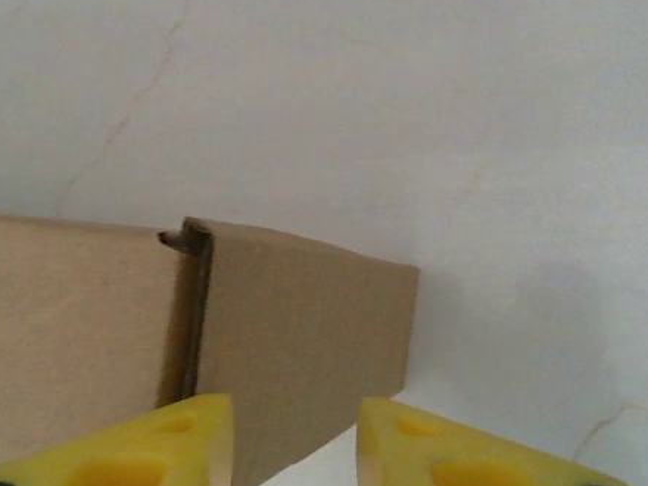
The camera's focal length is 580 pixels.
How distant is point (187,186) from point (56,18) in centimetres? A rough figure will do. Reply in plain English.
Measured in 3D, the distance from point (56,18) to point (187,186) is 14 centimeters.
How distant is point (13,399) from point (413,391) in centimetres? A rough figure will do. Reply in plain English.
Measured in 3D, the distance from point (413,391) to point (13,399) is 16 centimeters.
How distant is point (301,118) from point (499,287) in centimetres? A rough figure will do. Reply in plain English.
Measured in 3D, the distance from point (499,287) to point (301,118) is 11 centimeters.
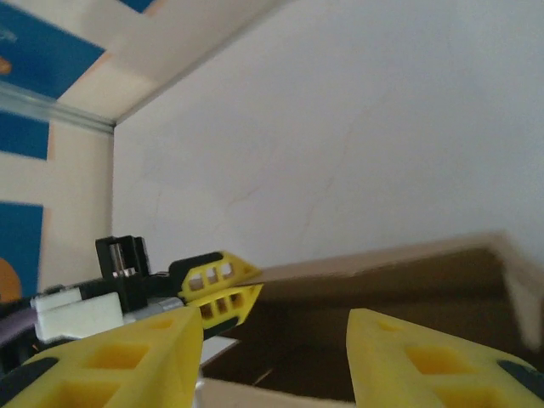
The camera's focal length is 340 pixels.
How distant is point (373,60) from point (305,152) in centimetres? A rough figure will do. Reply in plain English.
Measured in 3D, the distance from point (305,152) to point (373,60) is 15 centimeters.
How distant is point (70,312) from point (15,70) in centimetres? A rough figure will do. Reply in plain English.
Measured in 3D, the distance from point (15,70) to point (70,312) is 71 centimeters.
How distant is point (176,232) from point (160,171) in centimetres? A rough figure will do. Reply in plain English.
Measured in 3D, the distance from point (160,171) to point (176,232) is 15 centimeters.
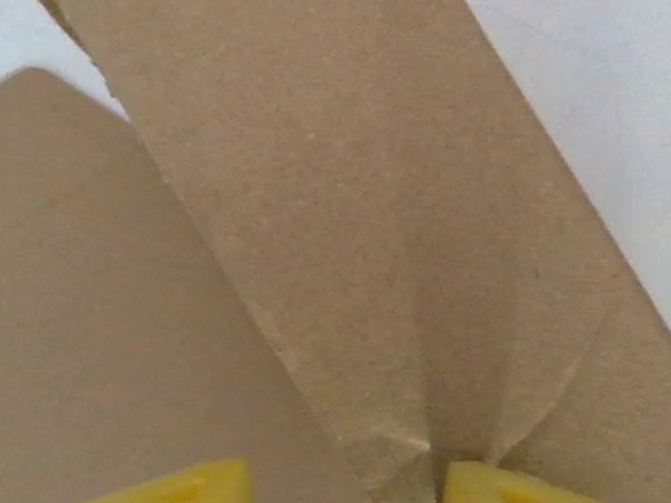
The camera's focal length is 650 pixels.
How distant is point (24,261) from point (115,30) in centimetres? A rough figure will do. Reply in plain English.
Measured in 3D, the distance from point (115,30) to point (24,261) is 17 centimeters.
How distant is point (24,352) from point (459,296) in centimetres? A rough figure will do. Reply in plain English.
Measured in 3D, the distance from point (459,296) to point (24,352) is 20 centimeters.
How distant is point (419,178) from point (333,492) in centimetres? A rough figure will do. Reply in plain English.
Measured in 3D, the distance from point (333,492) to point (419,178) is 18 centimeters.
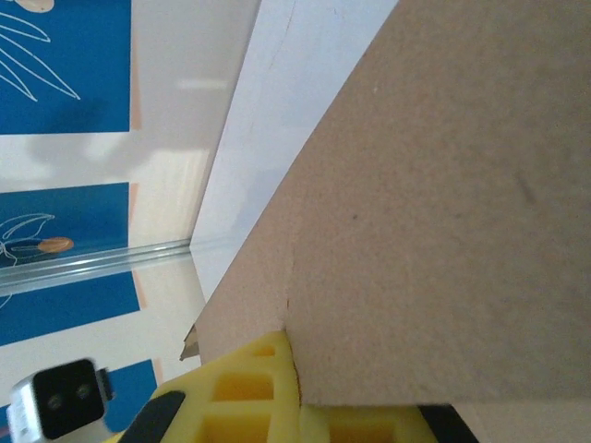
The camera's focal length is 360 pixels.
How distant is point (55,340) from point (60,85) in centimetres? A rough figure will do. Reply in plain English.
Measured in 3D, the distance from point (60,85) to point (55,340) is 52 centimeters.
How distant is point (378,237) from point (66,332) in centimetres? A rough figure will do. Reply in plain English.
Measured in 3D, the distance from point (66,332) to point (378,237) is 84 centimeters.
How distant is point (90,429) from point (192,95) in centimetres? A rough figure will do. Reply in plain English.
Measured in 3D, the distance from point (192,95) to point (90,429) is 43 centimeters.
